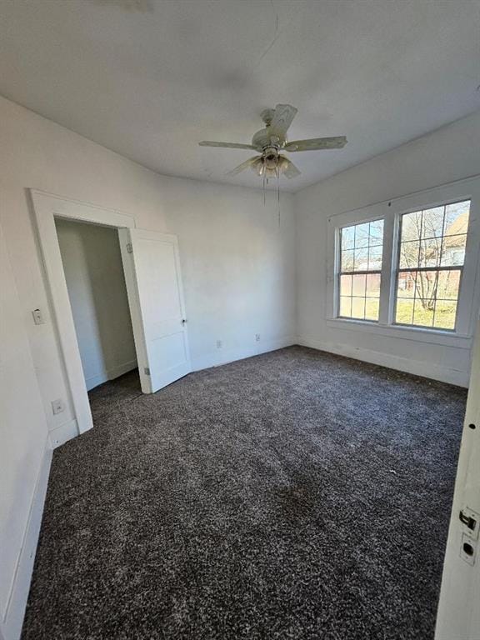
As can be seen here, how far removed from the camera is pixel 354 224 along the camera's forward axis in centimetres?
375

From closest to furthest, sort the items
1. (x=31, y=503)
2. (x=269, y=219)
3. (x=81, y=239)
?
(x=31, y=503), (x=81, y=239), (x=269, y=219)

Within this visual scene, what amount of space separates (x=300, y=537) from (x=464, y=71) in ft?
11.2

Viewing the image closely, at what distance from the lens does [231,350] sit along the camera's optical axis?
419cm

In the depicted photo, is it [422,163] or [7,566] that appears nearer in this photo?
[7,566]

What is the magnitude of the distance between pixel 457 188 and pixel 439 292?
3.77ft

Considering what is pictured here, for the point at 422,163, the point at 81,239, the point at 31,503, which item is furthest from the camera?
the point at 81,239

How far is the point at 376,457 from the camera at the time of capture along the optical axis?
1914 mm

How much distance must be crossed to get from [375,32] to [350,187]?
2.26m

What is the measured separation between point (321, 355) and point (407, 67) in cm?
349

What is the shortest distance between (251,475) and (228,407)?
3.16ft

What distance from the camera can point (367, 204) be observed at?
137 inches

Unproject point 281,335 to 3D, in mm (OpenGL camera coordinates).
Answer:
(811, -303, -4805)

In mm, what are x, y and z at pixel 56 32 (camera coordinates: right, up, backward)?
(-1070, 1676, -1422)

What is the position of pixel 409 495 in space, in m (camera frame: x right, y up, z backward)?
(1.09, -1.13, -1.58)

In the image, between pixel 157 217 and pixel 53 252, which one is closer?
pixel 53 252

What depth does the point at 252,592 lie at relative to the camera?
1.13 metres

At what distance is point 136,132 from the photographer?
7.81 ft

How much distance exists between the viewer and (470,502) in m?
0.56

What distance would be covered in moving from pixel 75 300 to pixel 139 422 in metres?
1.97

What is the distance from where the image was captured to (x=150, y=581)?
1.19 meters

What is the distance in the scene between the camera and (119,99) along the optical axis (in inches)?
77.0

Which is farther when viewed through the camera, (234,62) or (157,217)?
(157,217)
